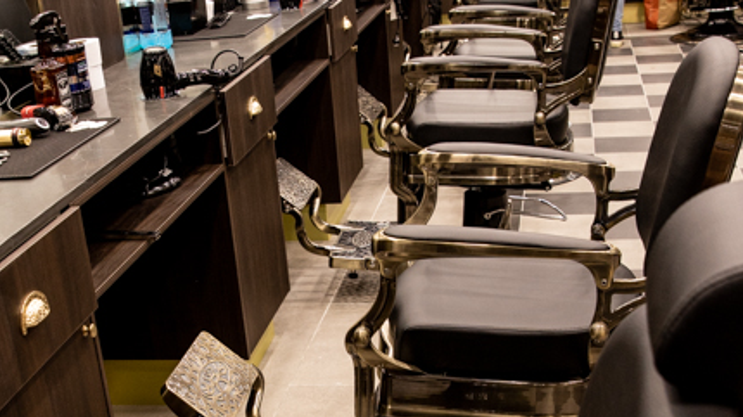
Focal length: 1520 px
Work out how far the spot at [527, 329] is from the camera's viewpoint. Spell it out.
Two hundred fifteen centimetres.
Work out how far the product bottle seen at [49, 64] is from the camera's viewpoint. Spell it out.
Two hundred fifty-five centimetres.
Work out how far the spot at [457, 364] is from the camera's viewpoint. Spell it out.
Two hundred nineteen centimetres.
